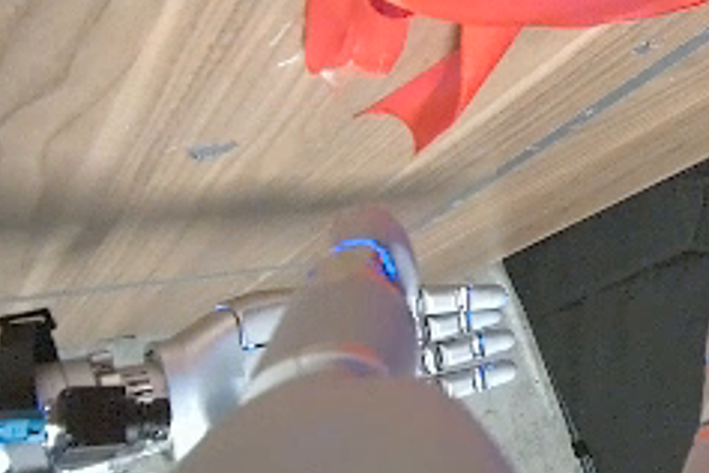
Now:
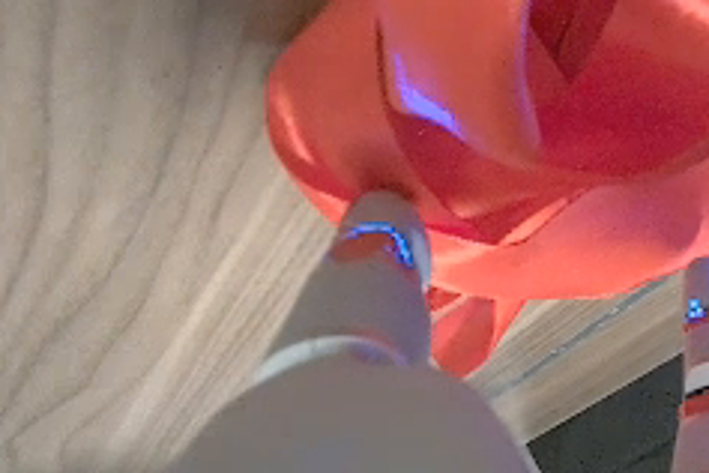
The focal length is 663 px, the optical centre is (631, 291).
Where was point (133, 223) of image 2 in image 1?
out of view
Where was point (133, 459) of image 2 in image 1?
[113, 182]
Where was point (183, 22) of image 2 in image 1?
out of view
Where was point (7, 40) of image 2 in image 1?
out of view
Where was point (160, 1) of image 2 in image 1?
out of view
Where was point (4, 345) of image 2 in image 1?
out of view
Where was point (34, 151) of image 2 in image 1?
out of view
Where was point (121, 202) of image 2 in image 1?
out of view
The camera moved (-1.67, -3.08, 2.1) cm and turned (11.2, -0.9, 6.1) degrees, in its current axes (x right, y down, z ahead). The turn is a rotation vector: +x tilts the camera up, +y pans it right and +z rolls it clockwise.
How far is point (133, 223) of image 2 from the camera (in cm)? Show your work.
Same point in image 1: out of view, so can't triangulate
Estimated depth ≈ 16.6 cm
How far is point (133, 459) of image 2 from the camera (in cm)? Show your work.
Same point in image 1: (113, 182)
Lens distortion: small, but non-square pixels can throw off triangulation
Estimated depth ≈ 32.3 cm
